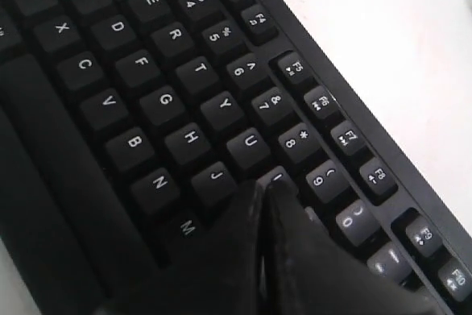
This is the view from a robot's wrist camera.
1. vertical offset, wrist-cam image, gripper line to the keyboard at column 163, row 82
(Unit: cm)
up 3.1 centimeters
2. Looking at the image, how far left or right of the fingertips is the keyboard in cm?
left 3.9 centimeters
